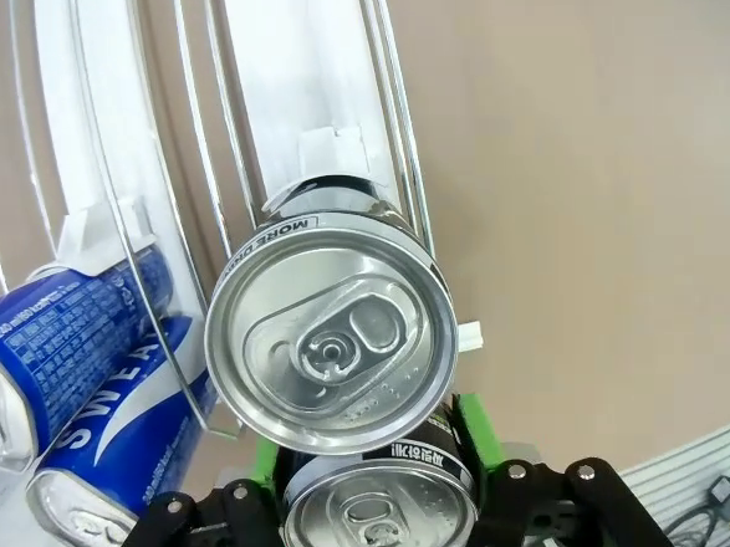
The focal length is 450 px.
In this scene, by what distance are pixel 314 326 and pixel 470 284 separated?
17.0cm

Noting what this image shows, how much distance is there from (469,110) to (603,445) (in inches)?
10.13

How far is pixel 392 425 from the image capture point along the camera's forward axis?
98 mm

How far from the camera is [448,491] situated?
102 millimetres

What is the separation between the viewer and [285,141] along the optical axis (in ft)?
0.71

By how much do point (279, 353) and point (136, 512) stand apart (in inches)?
3.34

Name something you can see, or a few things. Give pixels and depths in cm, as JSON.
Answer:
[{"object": "rails", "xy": [318, 90], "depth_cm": 21.0}]

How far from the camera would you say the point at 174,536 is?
3.23 inches

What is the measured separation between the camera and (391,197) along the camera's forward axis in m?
0.23

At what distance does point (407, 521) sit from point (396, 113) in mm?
184

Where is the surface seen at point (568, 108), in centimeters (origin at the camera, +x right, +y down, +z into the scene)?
(11.2, -9.0, 22.0)

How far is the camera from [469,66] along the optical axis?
21.2 cm

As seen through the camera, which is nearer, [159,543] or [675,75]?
[159,543]

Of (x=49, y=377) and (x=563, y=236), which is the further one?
(x=563, y=236)

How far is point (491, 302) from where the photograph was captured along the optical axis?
0.25 meters

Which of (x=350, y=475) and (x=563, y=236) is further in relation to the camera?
(x=563, y=236)

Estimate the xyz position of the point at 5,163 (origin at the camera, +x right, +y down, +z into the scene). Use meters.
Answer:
(-0.223, -0.070, 0.212)

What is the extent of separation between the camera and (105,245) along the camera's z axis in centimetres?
18.7
